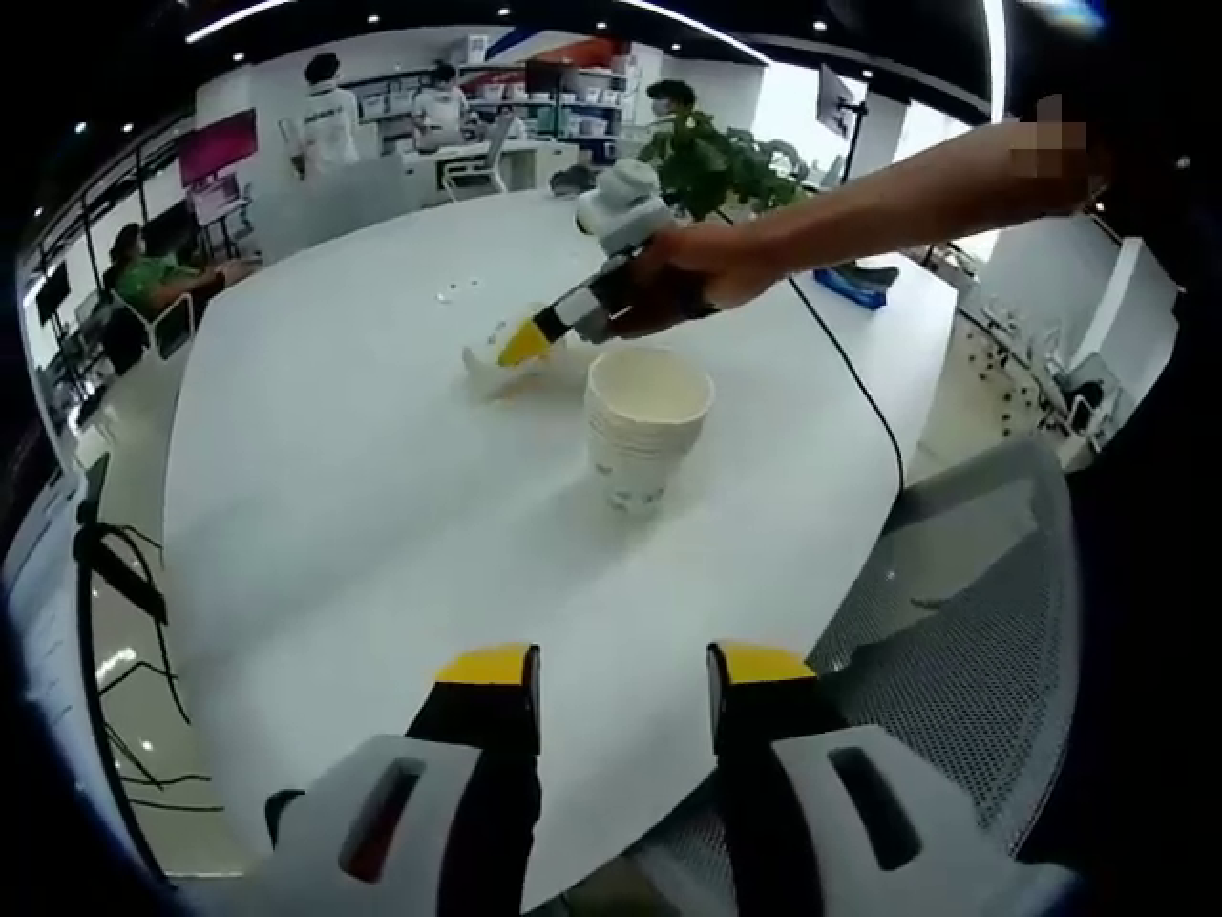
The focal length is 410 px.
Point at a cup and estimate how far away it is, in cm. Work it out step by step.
Pixel: (646, 396)
Edge pixels: (600, 480), (673, 352)
Span in pixels = √((673 - 600)² + (480 - 352)²) = 147 px
Physical span ≈ 9.6 cm
Depth = focal length · physical span / span in pixels = 410 · 9.6 / 147 = 26.8 cm
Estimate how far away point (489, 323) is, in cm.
46.1
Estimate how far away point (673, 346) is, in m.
0.468
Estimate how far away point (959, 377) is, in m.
2.270
